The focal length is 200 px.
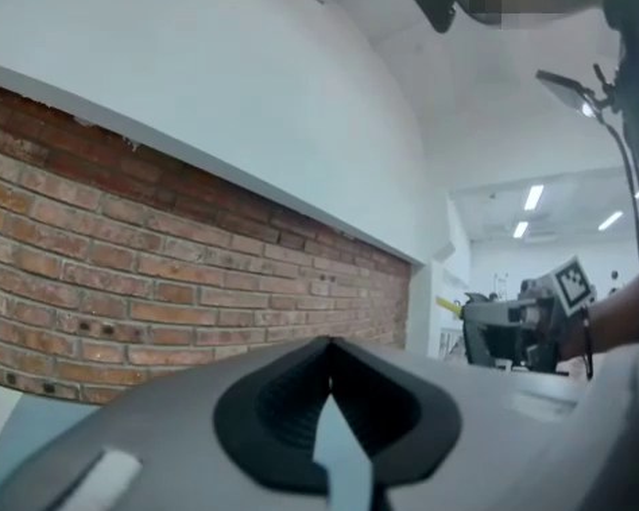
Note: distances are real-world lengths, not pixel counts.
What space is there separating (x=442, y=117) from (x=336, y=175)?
2.006 metres

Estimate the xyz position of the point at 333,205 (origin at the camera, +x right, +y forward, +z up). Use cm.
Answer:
(5.2, 73.5, 18.4)

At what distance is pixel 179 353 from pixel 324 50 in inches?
52.82

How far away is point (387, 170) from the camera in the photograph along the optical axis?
3.639 feet

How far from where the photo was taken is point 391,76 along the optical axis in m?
1.402

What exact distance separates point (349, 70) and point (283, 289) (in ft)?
3.895

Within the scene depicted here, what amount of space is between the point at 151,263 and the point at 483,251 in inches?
228.24

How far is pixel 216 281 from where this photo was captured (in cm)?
55.6

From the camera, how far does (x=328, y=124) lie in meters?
0.722

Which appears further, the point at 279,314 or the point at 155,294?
the point at 279,314

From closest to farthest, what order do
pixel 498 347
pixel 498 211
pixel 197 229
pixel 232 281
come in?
pixel 498 347 → pixel 197 229 → pixel 232 281 → pixel 498 211

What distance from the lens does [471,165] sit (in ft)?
4.948

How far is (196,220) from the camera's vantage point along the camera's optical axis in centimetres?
51.4

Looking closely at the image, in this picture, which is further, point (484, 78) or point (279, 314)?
point (484, 78)

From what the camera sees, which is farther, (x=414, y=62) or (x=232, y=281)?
(x=414, y=62)

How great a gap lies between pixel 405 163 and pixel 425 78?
1029mm

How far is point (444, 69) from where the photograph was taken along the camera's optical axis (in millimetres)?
1232

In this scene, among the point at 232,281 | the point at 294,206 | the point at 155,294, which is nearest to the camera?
the point at 155,294

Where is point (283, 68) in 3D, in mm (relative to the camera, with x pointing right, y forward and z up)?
(-134, 554, 660)

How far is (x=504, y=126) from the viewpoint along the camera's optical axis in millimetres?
1287

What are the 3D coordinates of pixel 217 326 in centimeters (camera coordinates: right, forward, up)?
(-29.4, 54.9, -20.9)

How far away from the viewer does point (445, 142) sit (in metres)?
1.700

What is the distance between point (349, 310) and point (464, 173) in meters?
1.649
